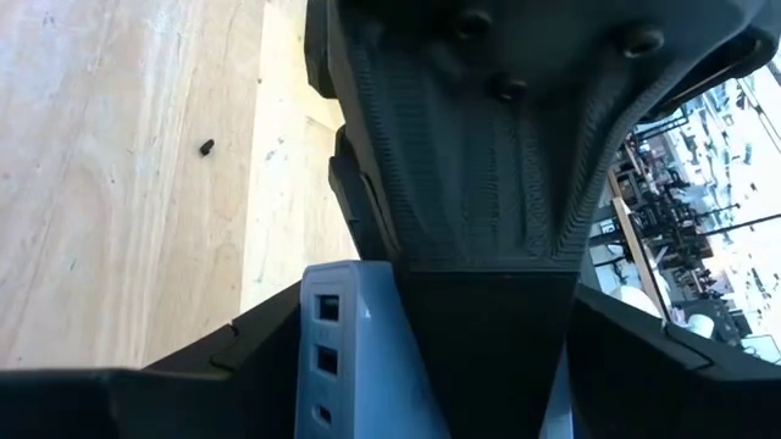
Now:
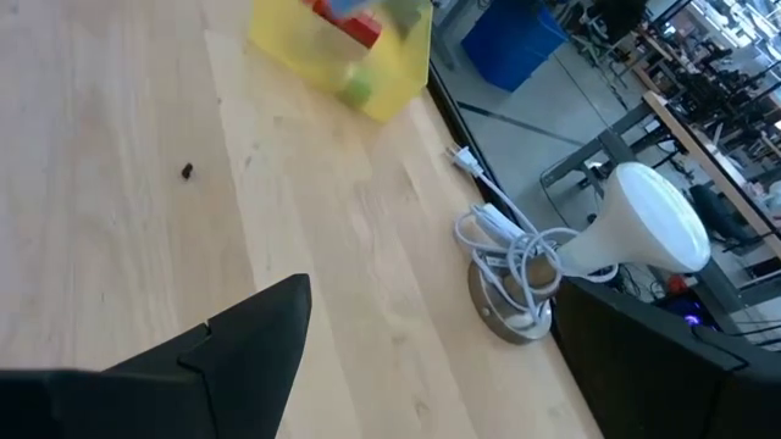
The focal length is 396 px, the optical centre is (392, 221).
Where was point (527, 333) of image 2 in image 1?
hidden
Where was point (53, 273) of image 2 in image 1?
[22, 222]
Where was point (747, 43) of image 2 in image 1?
[701, 182]
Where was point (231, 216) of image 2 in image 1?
[237, 210]
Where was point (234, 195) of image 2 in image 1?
[247, 188]
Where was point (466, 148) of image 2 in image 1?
hidden
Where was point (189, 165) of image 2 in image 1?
[211, 141]
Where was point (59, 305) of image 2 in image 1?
[17, 264]
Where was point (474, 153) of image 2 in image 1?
hidden
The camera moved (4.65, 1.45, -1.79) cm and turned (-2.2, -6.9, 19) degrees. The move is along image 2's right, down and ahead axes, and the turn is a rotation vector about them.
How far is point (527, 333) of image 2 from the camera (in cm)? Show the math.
In image 1: hidden, so can't triangulate
Depth by eye ≈ 36.1 cm
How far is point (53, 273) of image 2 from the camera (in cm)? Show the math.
In image 1: (22, 222)
Lens distortion: small
Without the rotation = (22, 222) rotated by (2.2, 6.9, -19) degrees = (119, 309)
Disparity in x = 119 − 53 = 66 px
Pixels from centre = 119 − 392 = -273 px
Depth = (focal length × move right − pixels from centre × move ahead) / disparity = (396 × 4.65 − (-273) × (-1.79)) / 66 = (1841.4 − 488.67) / 66 = 1352.73 / 66 = 20.5 cm
